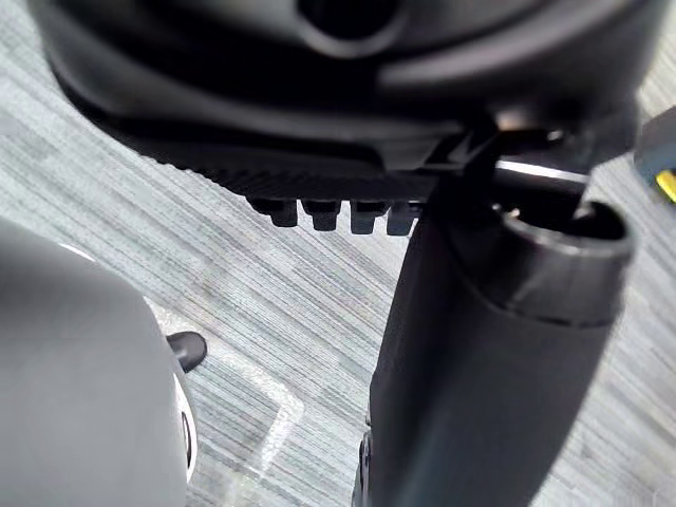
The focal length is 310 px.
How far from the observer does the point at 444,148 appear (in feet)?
0.157

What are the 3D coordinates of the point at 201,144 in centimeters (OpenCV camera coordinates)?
(-2.9, -2.4, 6.1)

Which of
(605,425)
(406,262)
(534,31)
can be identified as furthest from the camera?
(605,425)

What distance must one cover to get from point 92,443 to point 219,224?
474mm

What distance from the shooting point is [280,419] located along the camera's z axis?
0.558 m

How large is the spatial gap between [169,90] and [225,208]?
0.559 m

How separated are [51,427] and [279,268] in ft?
1.557

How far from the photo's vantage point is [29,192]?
0.471 metres

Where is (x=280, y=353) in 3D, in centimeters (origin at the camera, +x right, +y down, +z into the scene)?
(-13.0, 15.1, 57.2)

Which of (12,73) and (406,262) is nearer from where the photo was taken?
(406,262)

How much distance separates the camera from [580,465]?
0.771 m

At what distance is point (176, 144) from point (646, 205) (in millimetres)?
1427

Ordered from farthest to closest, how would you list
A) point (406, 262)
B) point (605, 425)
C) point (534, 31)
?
point (605, 425) → point (406, 262) → point (534, 31)

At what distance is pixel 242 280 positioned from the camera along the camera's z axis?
0.564m

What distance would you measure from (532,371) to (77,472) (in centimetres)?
17.2

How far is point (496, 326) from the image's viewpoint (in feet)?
0.140

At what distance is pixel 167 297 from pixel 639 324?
123.2 cm

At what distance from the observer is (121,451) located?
0.478 feet

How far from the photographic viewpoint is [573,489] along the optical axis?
75.1cm

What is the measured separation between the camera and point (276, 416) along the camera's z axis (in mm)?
556

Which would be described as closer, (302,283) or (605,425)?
(302,283)

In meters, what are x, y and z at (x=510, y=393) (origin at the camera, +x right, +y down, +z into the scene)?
(0.023, 0.018, 0.045)

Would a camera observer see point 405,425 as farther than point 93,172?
No
